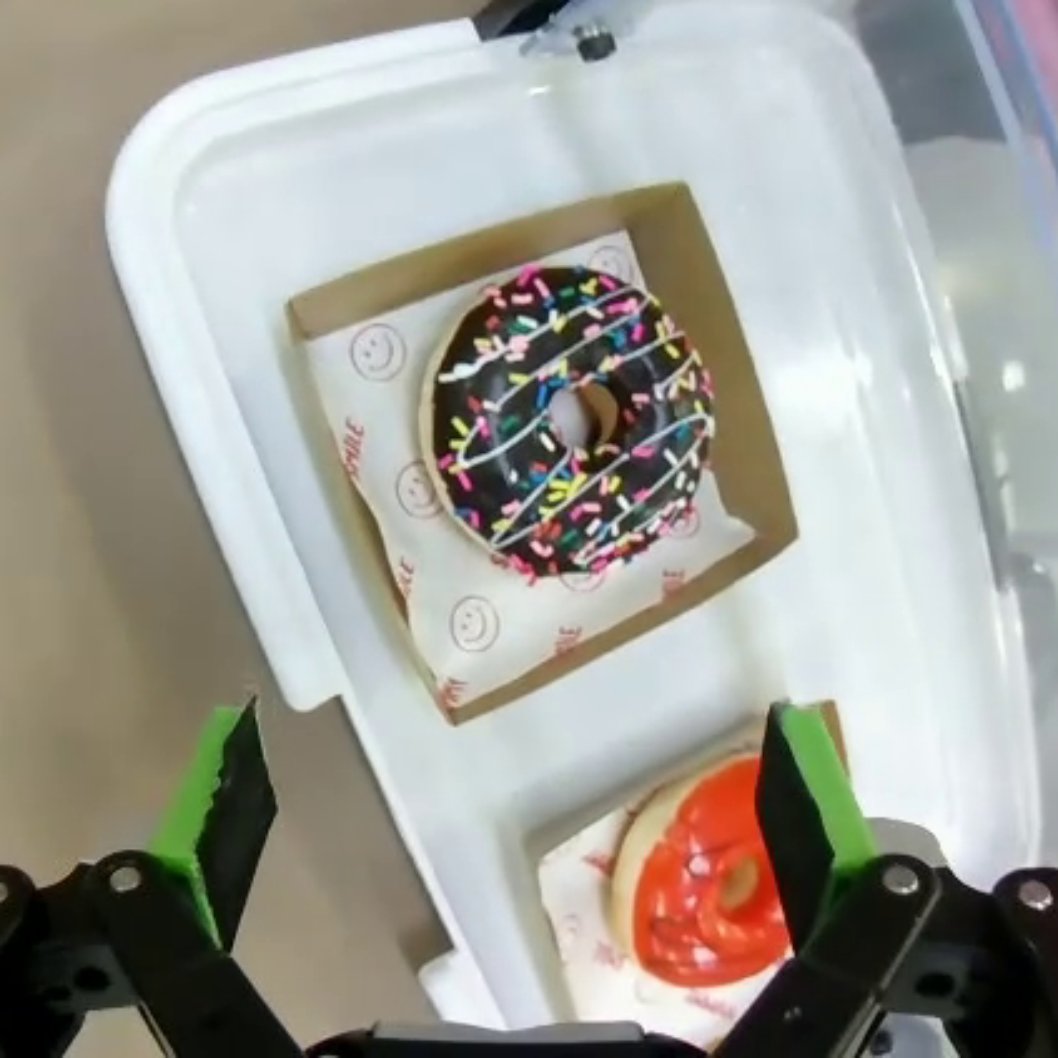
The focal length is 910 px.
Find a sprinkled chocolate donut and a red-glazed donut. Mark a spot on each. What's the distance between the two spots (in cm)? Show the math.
Sprinkled chocolate donut: pixel (557, 507), depth ≈ 25.9 cm
Red-glazed donut: pixel (698, 913), depth ≈ 28.8 cm
Offset in the image plane ≈ 15.4 cm
Depth offset = 28.8 − 25.9 = 2.9 cm
Total distance = √(offset in the image plane² + depth offset²) = √(15.4² + 2.9²) = 15.7 cm
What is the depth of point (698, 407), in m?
0.28
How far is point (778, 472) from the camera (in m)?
0.30
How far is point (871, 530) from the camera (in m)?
0.36
